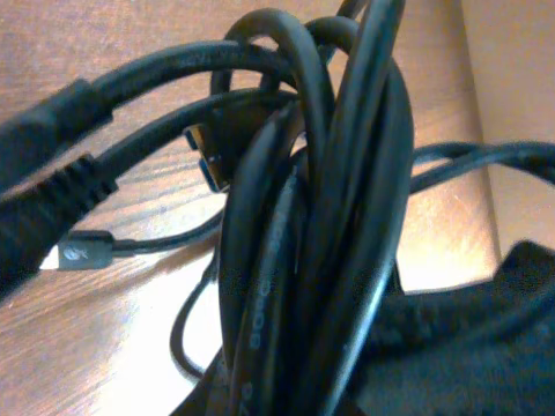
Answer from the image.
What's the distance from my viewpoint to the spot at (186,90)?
Looks like 22.8 centimetres.
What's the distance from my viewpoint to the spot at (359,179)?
Looks like 7.0 centimetres.
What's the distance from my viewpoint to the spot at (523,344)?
Looks like 8.2 centimetres.
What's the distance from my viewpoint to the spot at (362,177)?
Looks like 7.0 centimetres.
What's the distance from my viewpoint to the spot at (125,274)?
Looks like 19.4 centimetres.
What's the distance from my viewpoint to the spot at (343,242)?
Looks like 6.8 centimetres.
